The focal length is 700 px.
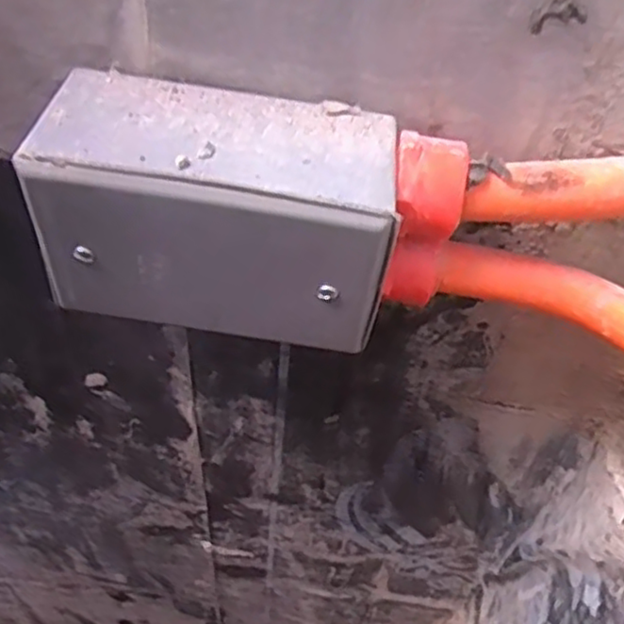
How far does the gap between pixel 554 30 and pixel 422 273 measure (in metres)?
0.09

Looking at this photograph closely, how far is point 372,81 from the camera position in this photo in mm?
237

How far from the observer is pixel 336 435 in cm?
41.9

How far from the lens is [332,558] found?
57.0 centimetres

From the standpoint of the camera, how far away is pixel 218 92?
0.789 ft

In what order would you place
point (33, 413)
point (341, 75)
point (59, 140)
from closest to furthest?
point (59, 140) < point (341, 75) < point (33, 413)

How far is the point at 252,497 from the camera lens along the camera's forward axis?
0.50 m

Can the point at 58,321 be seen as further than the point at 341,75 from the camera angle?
Yes

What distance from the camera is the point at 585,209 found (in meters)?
0.23

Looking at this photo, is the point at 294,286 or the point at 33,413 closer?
the point at 294,286

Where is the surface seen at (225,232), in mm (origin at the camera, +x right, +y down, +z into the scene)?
(-27, -25, 222)

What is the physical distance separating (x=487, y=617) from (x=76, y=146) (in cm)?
49.1

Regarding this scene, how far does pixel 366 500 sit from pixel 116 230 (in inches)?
12.48

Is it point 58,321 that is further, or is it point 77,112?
point 58,321

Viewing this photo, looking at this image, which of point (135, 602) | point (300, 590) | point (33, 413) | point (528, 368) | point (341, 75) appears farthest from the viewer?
point (135, 602)

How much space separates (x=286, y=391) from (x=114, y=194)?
19.7cm

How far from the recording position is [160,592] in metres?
0.70

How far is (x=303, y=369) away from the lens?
1.219 feet

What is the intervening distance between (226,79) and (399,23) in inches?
2.38

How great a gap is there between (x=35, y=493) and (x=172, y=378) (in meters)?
0.23

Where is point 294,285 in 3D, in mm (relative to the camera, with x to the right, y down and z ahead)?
(-6, -9, 237)

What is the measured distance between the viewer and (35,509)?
0.57 metres

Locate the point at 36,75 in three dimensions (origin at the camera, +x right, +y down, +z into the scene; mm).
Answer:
(-97, -83, 251)
